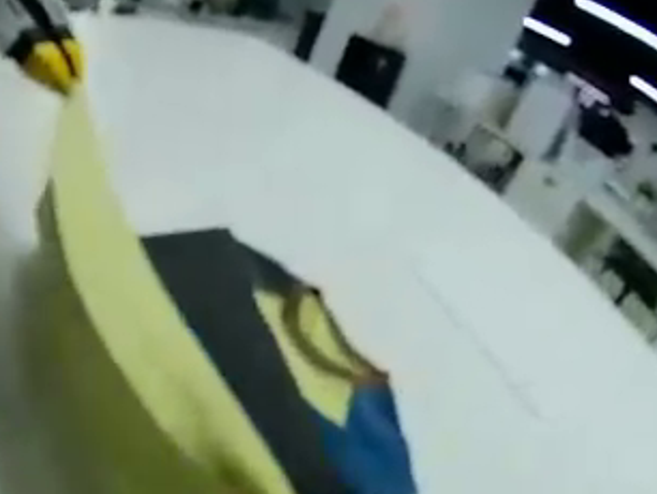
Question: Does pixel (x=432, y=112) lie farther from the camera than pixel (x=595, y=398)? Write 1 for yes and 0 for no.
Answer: 1

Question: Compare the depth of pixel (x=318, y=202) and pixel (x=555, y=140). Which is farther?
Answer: pixel (x=555, y=140)

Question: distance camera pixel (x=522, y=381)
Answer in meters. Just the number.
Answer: 0.47

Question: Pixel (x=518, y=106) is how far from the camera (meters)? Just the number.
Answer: 2.39

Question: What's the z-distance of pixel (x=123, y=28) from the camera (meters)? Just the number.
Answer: 1.30

